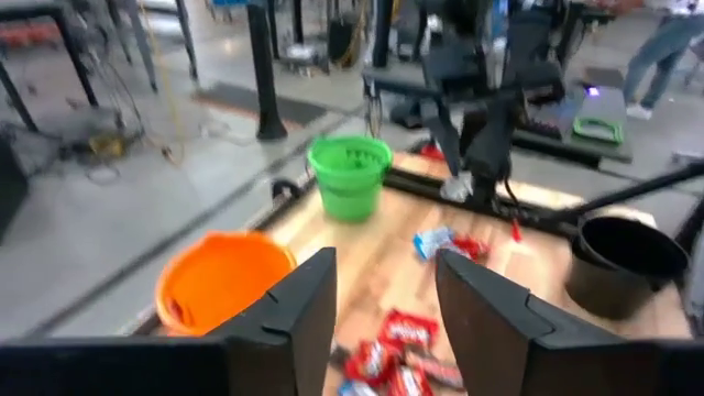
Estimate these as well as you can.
What's your best estimate of how long the red packet at <409, 329> is?
(1) 127 mm
(2) 29 mm
(3) 77 mm
(4) 47 mm
-> (3) 77 mm
Work out how far the red packet at <409, 329> is from the camera's viewpoint.
(1) 530 mm
(2) 1134 mm
-> (1) 530 mm
distance from camera to the orange bucket?
(1) 879 mm
(2) 290 mm
(3) 505 mm
-> (3) 505 mm
